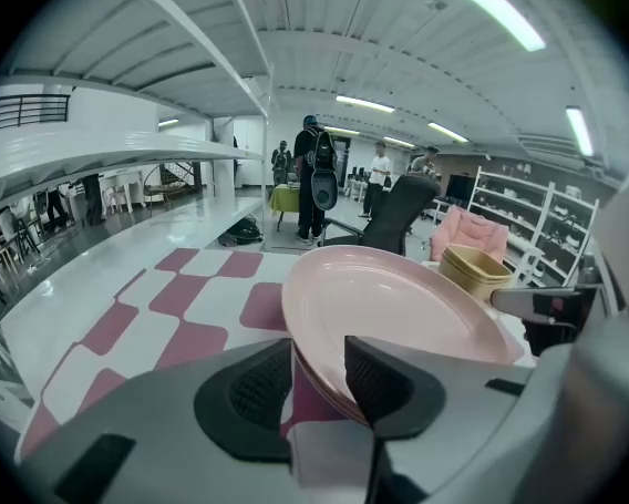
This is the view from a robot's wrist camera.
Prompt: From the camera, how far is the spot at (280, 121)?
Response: 160.0 in

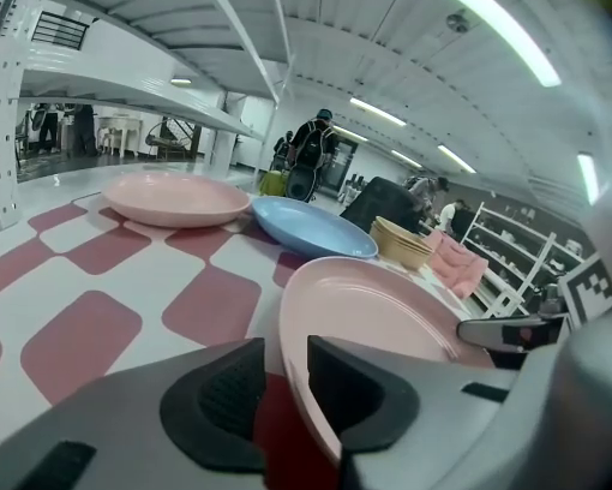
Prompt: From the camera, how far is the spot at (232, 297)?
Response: 5.8 in

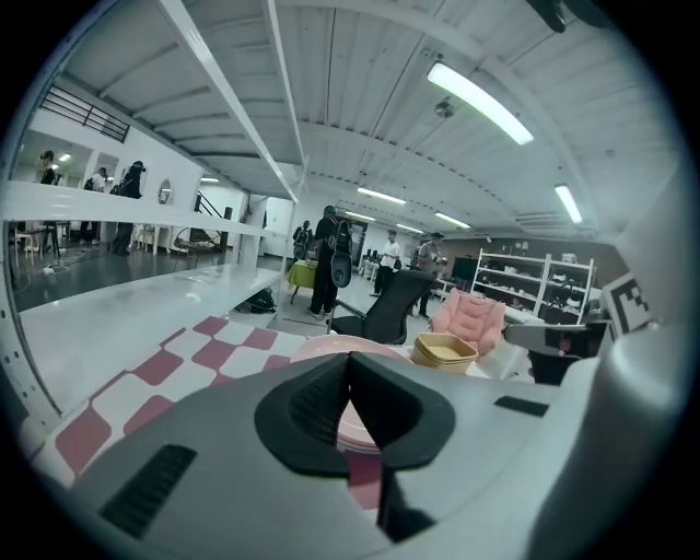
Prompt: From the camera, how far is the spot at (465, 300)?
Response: 63.1 in

